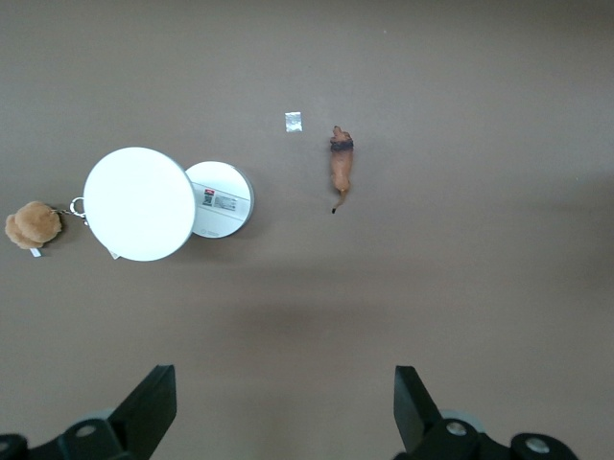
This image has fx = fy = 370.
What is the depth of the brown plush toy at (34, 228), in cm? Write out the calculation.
Actual size ≈ 6.0 cm
Opposite edges: (22, 208), (44, 243)
Size in pixels = √((44 − 22)² + (243 − 208)²) = 41 px
Depth = focal length × actual size / size in pixels = 370 × 6.0 / 41 = 54.1 cm
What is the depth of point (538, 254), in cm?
61.2
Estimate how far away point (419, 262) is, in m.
0.614
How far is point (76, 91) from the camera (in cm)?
57.6
